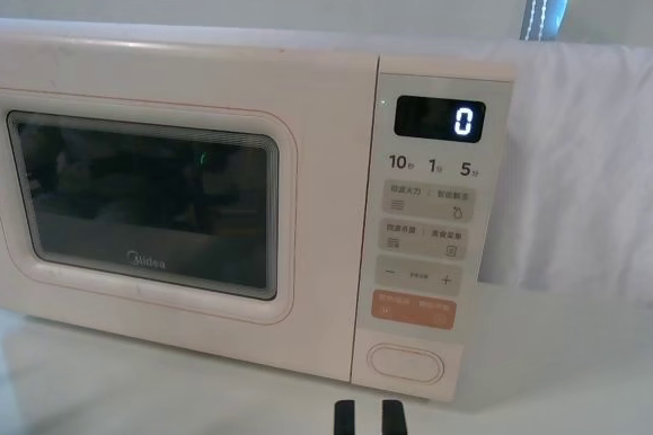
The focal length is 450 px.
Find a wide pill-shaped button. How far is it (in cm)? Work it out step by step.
Pixel: (407, 362)
Opposite edges: (366, 357), (443, 369)
Span in pixels = sqrt((443 - 366)**2 + (369 - 357)**2) = 78 px
True span ~ 5.8 cm
Distance from the camera = focal length * true span / span in pixels = 450 * 5.8 / 78 = 33.5 cm
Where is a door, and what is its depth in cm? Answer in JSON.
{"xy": [144, 203], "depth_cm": 34.3}
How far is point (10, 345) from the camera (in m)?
0.386
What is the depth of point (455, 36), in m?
0.757
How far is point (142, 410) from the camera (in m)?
0.327
